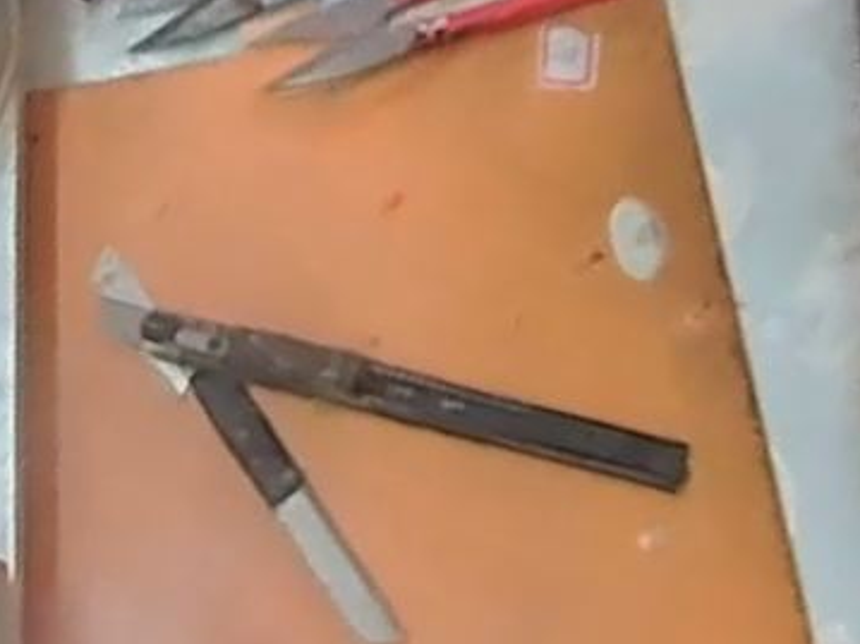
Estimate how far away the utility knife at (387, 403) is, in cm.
35.1
